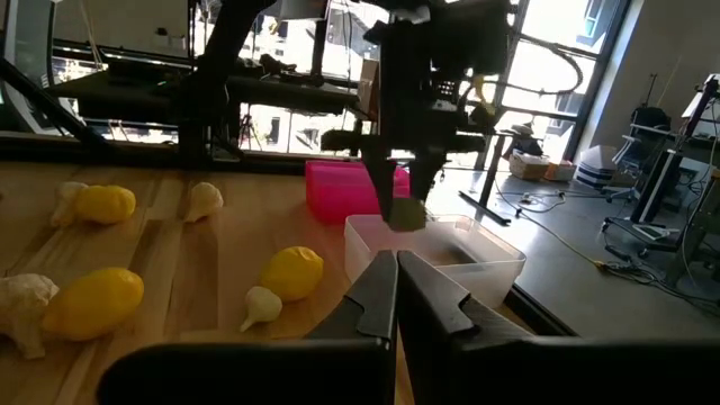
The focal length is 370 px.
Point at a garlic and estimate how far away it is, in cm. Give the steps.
Position in the image: (263, 303)
Edges: (247, 308), (279, 313)
Size in pixels = √((279 − 247)² + (313 − 308)²) = 32 px
Real size ≈ 2.9 cm
Depth = focal length × real size ÷ size in pixels = 370 × 2.9 ÷ 32 = 33.5 cm
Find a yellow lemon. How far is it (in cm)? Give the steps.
Position in the image: (104, 201)
Edges: (105, 186), (105, 224)
Size in pixels = 224 − 186 = 38 px
Real size ≈ 4.7 cm
Depth = focal length × real size ÷ size in pixels = 370 × 4.7 ÷ 38 = 45.8 cm
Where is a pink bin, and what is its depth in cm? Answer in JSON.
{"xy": [341, 196], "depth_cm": 55.1}
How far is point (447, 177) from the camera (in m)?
4.083
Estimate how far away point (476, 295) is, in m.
0.394
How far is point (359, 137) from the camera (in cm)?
38.0
